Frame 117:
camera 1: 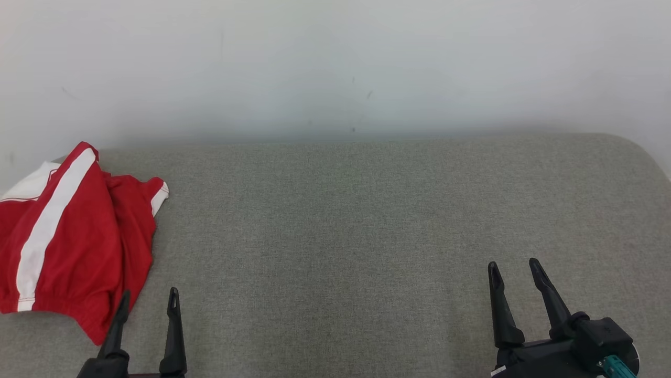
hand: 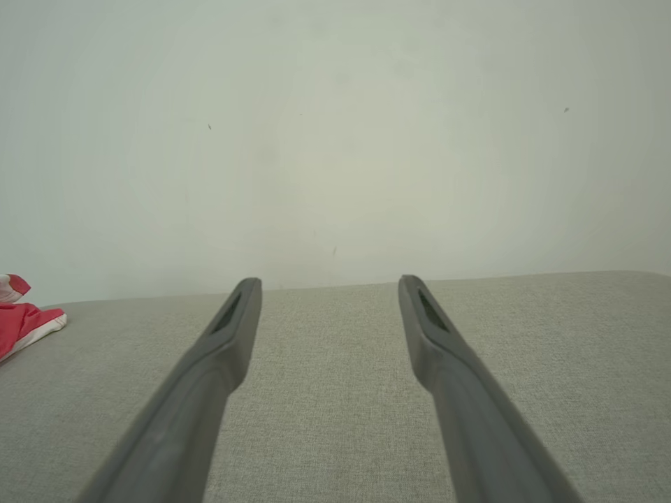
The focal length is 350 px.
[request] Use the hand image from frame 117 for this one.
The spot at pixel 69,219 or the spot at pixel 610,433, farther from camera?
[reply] the spot at pixel 69,219
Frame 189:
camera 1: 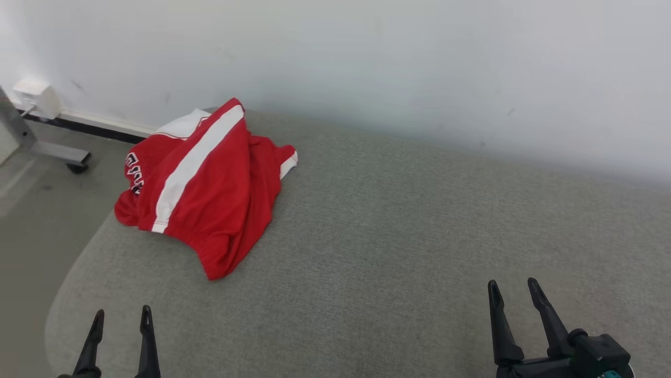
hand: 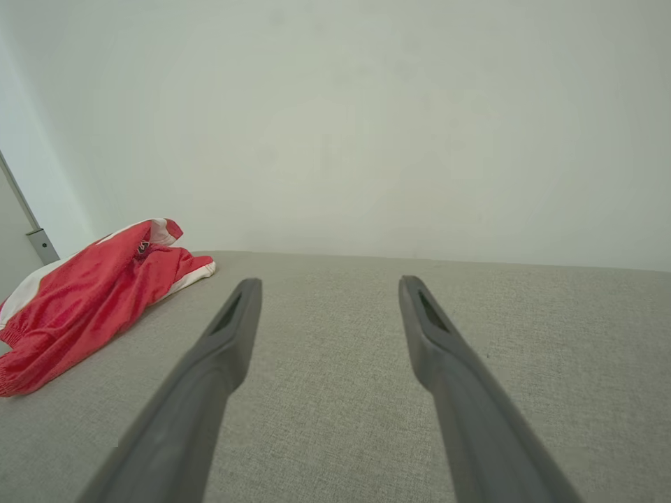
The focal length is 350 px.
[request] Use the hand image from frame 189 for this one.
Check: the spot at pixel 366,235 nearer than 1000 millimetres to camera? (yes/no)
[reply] yes
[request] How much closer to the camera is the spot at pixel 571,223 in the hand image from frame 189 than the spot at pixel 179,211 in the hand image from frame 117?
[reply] 185 millimetres
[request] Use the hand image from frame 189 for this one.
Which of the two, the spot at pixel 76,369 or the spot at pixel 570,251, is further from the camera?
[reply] the spot at pixel 570,251
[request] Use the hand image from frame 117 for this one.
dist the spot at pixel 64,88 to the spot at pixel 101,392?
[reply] approximately 608 millimetres
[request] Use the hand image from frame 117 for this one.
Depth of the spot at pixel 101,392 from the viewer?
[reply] approximately 326 millimetres
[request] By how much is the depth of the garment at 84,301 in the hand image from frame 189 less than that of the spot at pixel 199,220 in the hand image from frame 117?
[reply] 302 millimetres
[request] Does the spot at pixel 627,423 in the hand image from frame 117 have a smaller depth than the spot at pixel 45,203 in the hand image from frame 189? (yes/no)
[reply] yes
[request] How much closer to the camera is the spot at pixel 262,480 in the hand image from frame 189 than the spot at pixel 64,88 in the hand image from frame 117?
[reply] 445 millimetres
